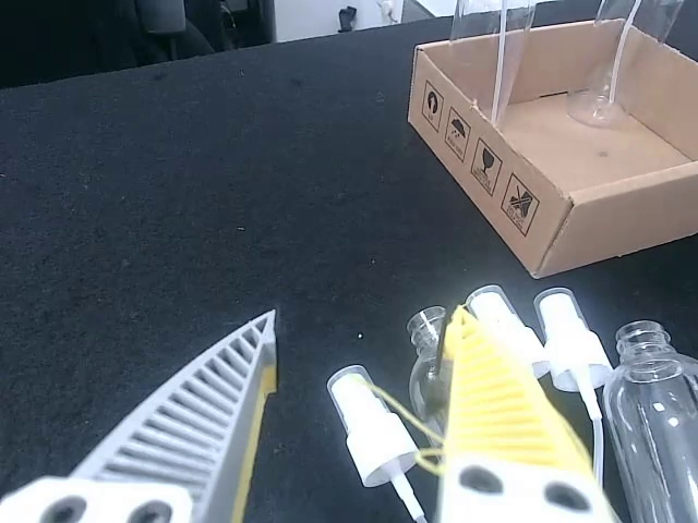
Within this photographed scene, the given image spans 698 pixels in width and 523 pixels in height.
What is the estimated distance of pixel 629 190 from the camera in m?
0.21

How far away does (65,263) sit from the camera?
258 mm

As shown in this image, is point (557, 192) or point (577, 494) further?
point (557, 192)

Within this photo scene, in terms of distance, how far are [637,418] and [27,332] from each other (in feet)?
0.85

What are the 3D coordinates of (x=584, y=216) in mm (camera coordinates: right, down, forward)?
(106, -16, 212)

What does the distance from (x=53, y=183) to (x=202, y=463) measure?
283 mm

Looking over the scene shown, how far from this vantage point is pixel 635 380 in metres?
0.19

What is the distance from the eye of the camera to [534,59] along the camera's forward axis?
328 millimetres

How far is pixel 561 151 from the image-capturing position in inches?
12.26

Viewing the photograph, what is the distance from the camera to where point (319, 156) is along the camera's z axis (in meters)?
0.32

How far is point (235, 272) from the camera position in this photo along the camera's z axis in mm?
250

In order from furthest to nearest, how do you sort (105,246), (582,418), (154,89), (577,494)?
(154,89), (105,246), (582,418), (577,494)

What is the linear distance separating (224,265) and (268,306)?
0.04m

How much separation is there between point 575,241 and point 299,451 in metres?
0.15

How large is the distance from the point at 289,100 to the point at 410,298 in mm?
194

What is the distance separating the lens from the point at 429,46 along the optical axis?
289mm

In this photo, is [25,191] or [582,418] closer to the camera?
[582,418]

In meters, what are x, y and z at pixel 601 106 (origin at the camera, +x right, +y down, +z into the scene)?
(0.182, -0.101, 0.340)

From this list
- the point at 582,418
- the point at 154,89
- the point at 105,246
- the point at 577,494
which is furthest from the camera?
the point at 154,89

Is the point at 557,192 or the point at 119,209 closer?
the point at 557,192

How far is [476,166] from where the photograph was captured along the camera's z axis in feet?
0.86

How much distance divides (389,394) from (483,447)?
0.12 m

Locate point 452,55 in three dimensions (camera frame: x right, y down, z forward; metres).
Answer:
(0.067, -0.115, 0.286)
